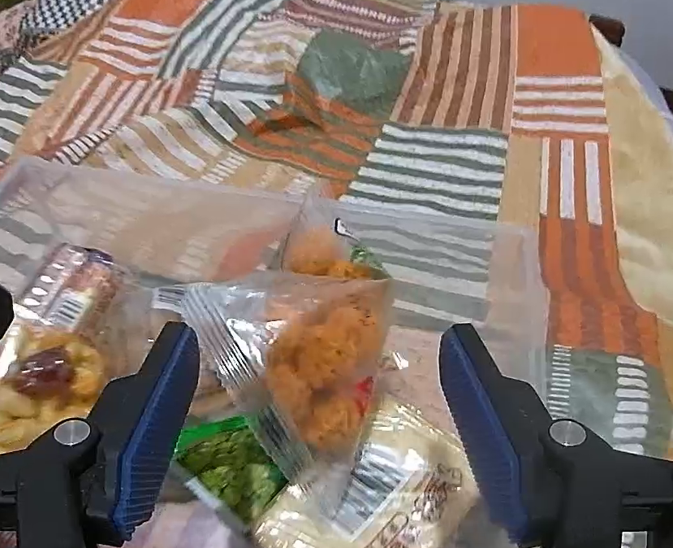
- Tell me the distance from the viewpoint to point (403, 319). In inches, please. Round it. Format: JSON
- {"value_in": 10}
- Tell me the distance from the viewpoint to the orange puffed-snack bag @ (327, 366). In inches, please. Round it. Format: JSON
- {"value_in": 6}
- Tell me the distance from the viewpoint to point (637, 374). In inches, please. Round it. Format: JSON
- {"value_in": 8}
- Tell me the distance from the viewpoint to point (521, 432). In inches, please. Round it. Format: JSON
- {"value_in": 3}
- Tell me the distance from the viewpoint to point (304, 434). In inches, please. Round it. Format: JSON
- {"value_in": 6}
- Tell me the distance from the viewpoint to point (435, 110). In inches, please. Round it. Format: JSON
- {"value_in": 19}
